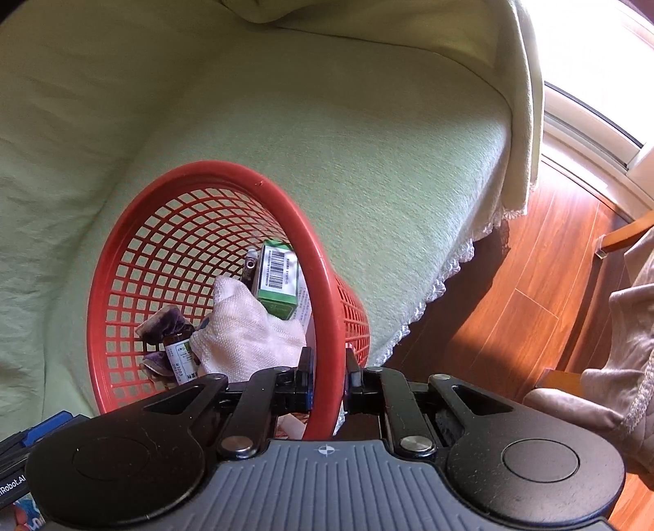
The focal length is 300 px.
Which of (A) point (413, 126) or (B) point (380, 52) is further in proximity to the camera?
(B) point (380, 52)

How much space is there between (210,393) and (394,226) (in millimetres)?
281

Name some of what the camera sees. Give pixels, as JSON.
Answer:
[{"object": "barcode", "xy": [278, 282]}]

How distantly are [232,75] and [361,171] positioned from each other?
35.2cm

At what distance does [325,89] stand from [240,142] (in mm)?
148

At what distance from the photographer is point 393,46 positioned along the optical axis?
14.69 inches

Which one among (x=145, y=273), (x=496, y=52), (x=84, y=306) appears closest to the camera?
(x=145, y=273)

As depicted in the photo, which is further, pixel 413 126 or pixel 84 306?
pixel 84 306

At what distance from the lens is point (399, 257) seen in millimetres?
324

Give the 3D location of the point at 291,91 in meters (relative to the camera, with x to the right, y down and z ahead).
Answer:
(-0.055, -0.291, 0.400)

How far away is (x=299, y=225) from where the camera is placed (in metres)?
0.115

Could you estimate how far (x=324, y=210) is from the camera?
1.124 feet

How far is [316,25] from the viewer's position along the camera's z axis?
1.356ft

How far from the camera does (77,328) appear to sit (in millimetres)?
465

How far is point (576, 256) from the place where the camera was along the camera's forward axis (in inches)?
23.03

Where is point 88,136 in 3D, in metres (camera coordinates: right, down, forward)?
(-0.430, -0.263, 0.374)

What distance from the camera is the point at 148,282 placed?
0.692ft

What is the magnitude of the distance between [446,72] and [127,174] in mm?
589
